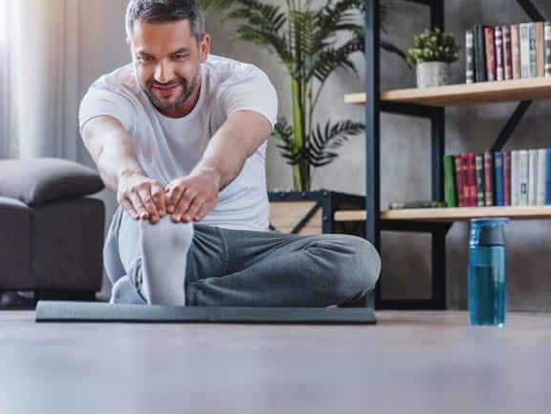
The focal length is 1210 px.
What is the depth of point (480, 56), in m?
4.180
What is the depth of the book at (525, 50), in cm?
406.6
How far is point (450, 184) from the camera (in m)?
4.289
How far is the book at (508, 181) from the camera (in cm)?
411.3
